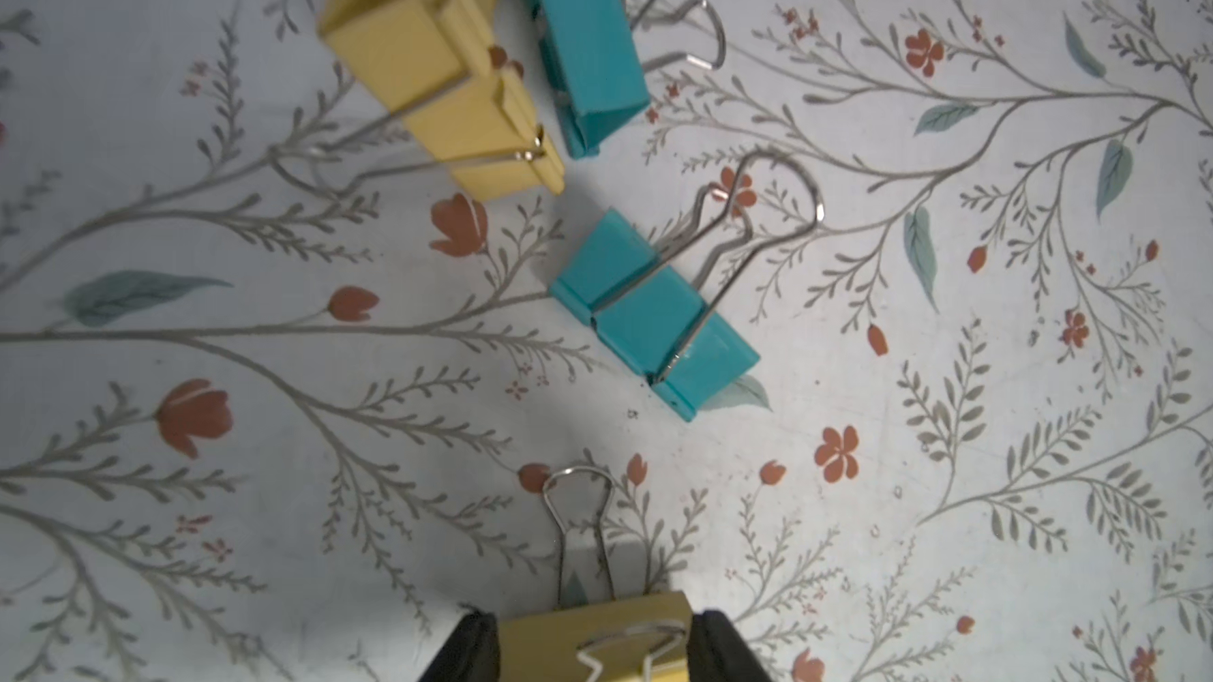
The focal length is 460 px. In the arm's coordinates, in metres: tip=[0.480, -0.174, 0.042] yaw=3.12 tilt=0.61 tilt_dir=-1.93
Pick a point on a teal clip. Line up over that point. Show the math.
Teal clip: at (647, 313)
Where the gripper would land: (571, 606)
Error right in the image ≈ 0.019 m
Error up in the image ≈ 0.067 m
Image right, in the arm's axes = (cos(yaw), sin(yaw)) = (cos(3.12), sin(3.12)) = (-1.000, 0.022)
Image up, in the arm's axes = (-sin(yaw), cos(yaw)) = (-0.022, -1.000)
Move = error right × image right + error up × image up = 0.019 × (-1.000, 0.022) + 0.067 × (-0.022, -1.000) = (-0.020, -0.067) m
Goal = tip + move = (0.480, -0.174) + (-0.020, -0.067) = (0.460, -0.241) m
Length of the move = √((-0.020)² + (-0.067)²) = 0.070 m
Already lined up (within 0.02 m)? 0.070 ≥ 0.02, so no
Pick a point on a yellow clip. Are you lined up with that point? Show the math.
Yellow clip: at (591, 674)
Where the gripper would land: (571, 606)
Error right in the image ≈ 0.003 m
Error up in the image ≈ -0.010 m
Image right, in the arm's axes = (cos(yaw), sin(yaw)) = (cos(3.12), sin(3.12)) = (-1.000, 0.022)
Image up, in the arm's axes = (-sin(yaw), cos(yaw)) = (-0.022, -1.000)
Move = error right × image right + error up × image up = 0.003 × (-1.000, 0.022) + (-0.010) × (-0.022, -1.000) = (-0.003, 0.010) m
Goal = tip + move = (0.480, -0.174) + (-0.003, 0.010) = (0.477, -0.164) m
Length of the move = √((-0.003)² + 0.010²) = 0.010 m
Lined up (within 0.02 m)? 0.010 < 0.02, so yes
